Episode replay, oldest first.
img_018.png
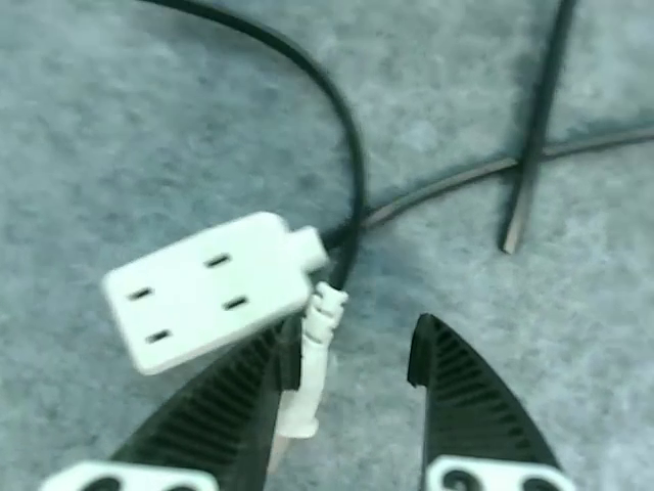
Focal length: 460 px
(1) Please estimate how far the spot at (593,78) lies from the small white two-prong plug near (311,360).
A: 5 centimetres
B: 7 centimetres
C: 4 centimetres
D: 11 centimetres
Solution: D
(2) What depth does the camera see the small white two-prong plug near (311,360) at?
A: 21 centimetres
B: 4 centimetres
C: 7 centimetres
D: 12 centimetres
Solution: D
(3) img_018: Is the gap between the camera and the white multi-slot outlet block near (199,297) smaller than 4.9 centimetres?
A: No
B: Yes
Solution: A
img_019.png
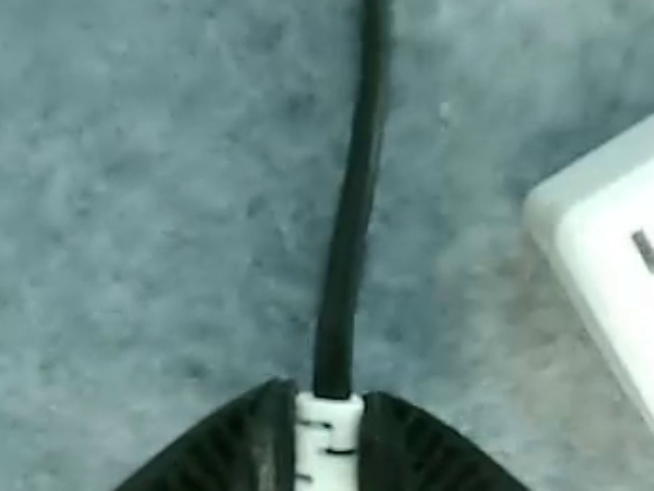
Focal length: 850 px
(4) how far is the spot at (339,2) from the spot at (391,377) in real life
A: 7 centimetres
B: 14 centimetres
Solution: A
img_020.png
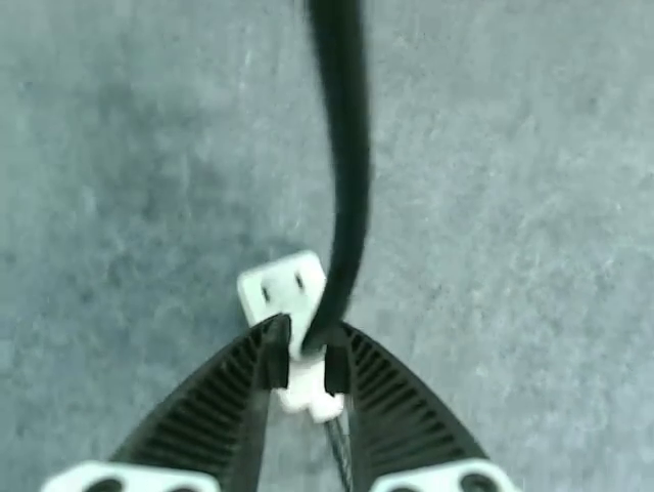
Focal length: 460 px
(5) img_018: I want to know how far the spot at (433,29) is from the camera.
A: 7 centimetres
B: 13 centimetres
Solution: B
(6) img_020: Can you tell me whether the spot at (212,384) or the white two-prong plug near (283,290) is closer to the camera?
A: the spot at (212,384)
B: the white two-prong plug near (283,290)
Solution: A
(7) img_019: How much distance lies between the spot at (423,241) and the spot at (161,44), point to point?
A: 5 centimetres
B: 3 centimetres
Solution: A
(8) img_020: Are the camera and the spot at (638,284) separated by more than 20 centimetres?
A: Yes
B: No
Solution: B
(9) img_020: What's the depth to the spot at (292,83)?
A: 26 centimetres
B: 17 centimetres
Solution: B
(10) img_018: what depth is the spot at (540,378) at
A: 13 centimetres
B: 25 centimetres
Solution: A
